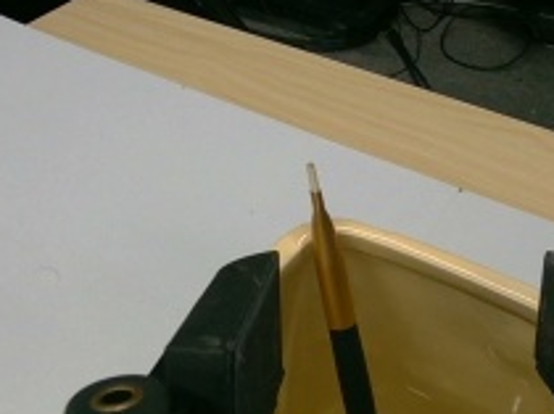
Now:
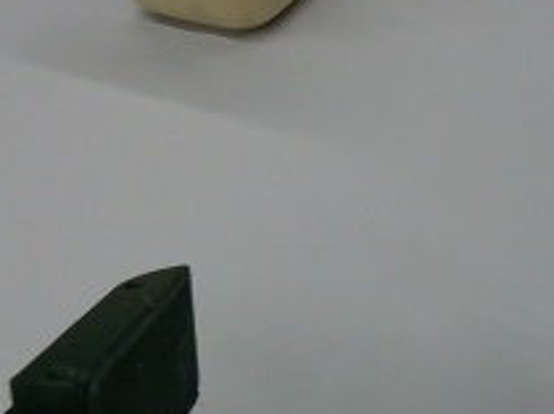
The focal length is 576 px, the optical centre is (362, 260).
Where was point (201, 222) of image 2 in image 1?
out of view
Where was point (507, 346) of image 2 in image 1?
out of view
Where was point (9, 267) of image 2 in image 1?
out of view
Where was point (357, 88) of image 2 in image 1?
out of view
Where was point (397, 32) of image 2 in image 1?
out of view
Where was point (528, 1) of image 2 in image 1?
out of view
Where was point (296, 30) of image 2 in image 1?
out of view
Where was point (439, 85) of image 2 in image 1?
out of view
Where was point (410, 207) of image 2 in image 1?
out of view
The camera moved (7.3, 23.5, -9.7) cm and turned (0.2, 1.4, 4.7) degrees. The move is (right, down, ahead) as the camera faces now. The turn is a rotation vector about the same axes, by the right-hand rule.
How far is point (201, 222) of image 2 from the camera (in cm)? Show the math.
Match in image 1: out of view, so can't triangulate
Depth ≈ 19.2 cm
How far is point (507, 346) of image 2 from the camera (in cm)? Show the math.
Match in image 1: out of view, so can't triangulate
Depth ≈ 15.6 cm
